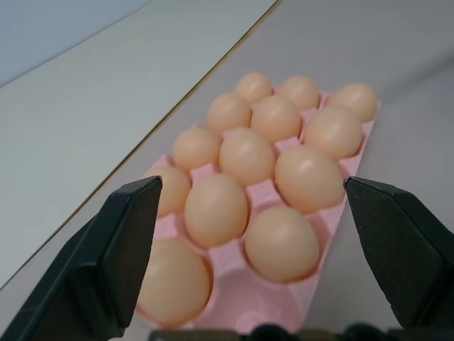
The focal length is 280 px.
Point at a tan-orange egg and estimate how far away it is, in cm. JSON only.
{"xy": [281, 241], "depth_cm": 13.3}
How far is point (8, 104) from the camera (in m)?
0.408
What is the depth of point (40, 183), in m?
0.254
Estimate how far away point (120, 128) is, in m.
0.301
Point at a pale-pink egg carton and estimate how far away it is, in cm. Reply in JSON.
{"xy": [245, 301], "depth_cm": 13.5}
